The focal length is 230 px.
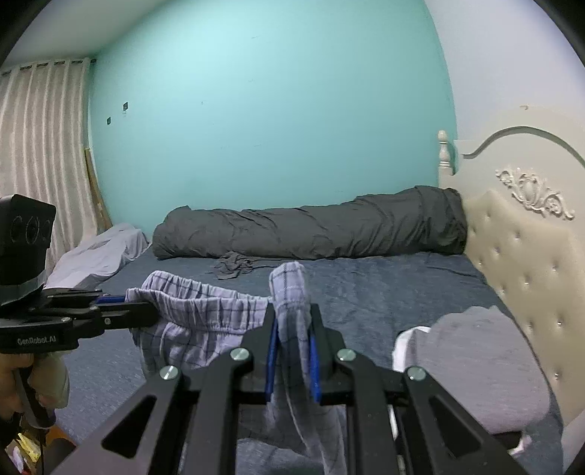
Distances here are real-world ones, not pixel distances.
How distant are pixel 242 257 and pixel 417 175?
3.390 feet

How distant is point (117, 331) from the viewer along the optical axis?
681 millimetres

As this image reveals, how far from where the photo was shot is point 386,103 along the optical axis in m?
1.013

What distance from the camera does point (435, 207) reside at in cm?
86.3

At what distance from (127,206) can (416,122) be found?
2236 millimetres

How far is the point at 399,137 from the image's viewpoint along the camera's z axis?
1065 millimetres

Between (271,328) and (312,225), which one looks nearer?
(271,328)

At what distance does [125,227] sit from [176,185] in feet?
2.183

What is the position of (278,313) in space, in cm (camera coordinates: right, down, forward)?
(-0.7, 3.5, 10.1)

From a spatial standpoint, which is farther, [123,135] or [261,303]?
[123,135]

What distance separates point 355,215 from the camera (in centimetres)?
107.5

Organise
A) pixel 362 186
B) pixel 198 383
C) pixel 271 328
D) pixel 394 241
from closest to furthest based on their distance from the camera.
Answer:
pixel 198 383
pixel 271 328
pixel 394 241
pixel 362 186

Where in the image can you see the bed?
(385, 284)

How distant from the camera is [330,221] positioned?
109.5 centimetres

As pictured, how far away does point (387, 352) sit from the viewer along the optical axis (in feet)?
1.741

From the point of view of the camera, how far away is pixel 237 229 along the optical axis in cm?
120.2

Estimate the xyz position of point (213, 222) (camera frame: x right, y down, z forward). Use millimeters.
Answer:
(-446, -90, 1262)

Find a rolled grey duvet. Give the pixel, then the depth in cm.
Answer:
[310, 232], 109.0 cm

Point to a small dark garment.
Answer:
[233,264]

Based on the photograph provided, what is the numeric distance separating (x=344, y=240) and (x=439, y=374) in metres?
0.819
